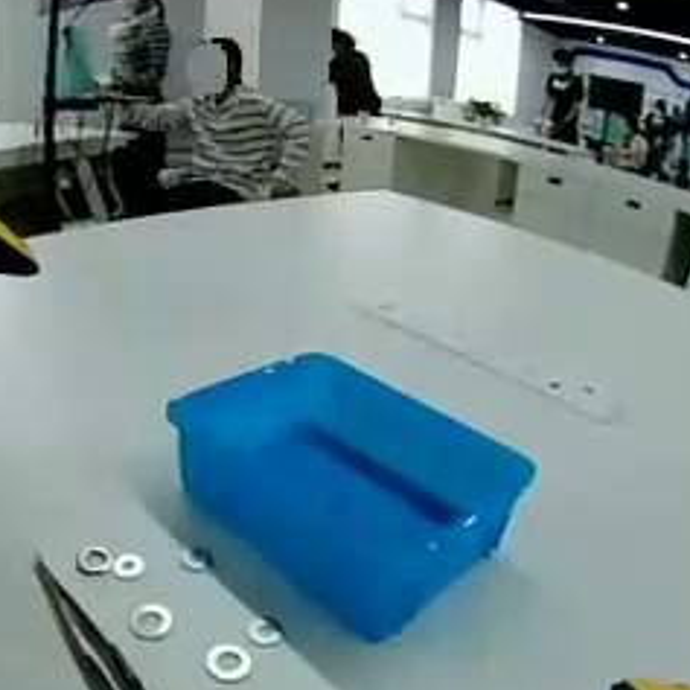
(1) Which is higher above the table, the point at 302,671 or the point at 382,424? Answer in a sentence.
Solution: Of the point at 302,671 and the point at 382,424, the point at 382,424 is higher.
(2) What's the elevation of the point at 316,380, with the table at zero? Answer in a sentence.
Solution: The point at 316,380 is 0.038 m above the table.
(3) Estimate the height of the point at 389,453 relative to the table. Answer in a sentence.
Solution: The point at 389,453 is 0.016 m above the table.
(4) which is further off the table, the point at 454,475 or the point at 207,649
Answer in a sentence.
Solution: The one that's higher is the point at 454,475.
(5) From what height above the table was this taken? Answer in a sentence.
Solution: The lens's height over the table is 0.221 m.
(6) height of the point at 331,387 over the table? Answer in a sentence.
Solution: Relative to the table, the height of the point at 331,387 is 0.036 m.
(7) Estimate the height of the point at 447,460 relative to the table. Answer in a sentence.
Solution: Relative to the table, the height of the point at 447,460 is 0.032 m.
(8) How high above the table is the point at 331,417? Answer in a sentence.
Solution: The point at 331,417 is 0.017 m above the table.
